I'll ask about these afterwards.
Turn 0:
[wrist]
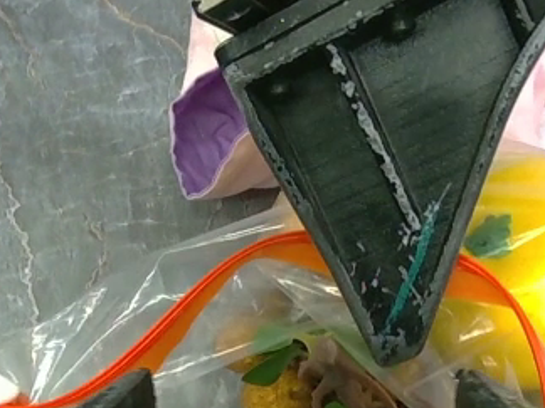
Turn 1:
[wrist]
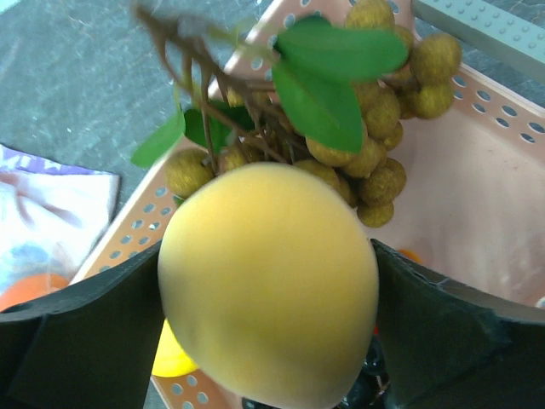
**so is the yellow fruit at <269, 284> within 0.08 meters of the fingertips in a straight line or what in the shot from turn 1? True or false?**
true

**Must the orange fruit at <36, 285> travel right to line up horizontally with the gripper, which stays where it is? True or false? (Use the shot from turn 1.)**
true

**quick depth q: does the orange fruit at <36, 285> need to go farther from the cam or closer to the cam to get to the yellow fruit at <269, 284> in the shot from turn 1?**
closer

